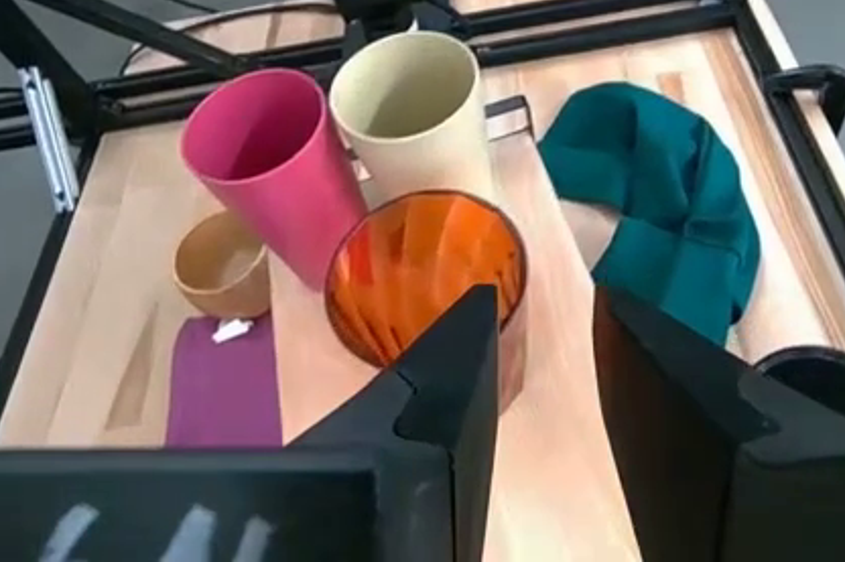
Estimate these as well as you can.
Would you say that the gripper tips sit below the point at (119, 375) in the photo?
No

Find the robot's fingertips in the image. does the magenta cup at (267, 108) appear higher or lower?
Higher

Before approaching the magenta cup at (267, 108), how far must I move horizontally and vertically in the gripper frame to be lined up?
Left: 13.6 centimetres and down: 2.7 centimetres

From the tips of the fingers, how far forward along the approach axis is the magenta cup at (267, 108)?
~26.5 centimetres

